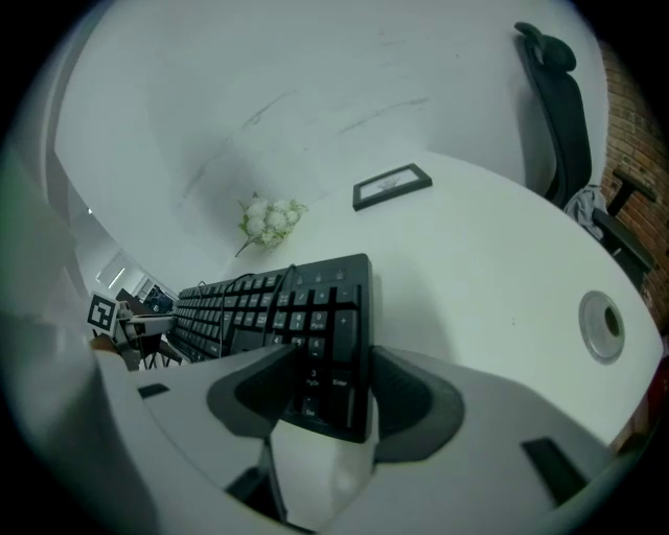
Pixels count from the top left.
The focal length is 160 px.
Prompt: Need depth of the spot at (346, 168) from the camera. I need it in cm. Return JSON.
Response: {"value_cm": 40.1}

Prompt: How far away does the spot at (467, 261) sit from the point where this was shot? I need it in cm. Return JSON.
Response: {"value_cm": 14.0}

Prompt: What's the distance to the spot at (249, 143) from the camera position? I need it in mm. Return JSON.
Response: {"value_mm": 325}

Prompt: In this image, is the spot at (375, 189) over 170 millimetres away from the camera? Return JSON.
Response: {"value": true}

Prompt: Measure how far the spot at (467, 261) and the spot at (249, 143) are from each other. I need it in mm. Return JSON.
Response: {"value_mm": 528}

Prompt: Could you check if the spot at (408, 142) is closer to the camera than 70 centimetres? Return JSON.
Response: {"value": true}

